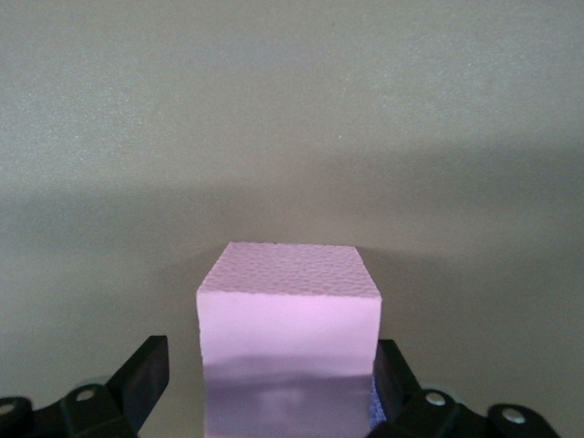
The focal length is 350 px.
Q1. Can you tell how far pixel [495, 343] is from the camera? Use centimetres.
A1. 18

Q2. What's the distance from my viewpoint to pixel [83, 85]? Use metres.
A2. 0.15

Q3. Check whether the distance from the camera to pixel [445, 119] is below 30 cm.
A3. yes

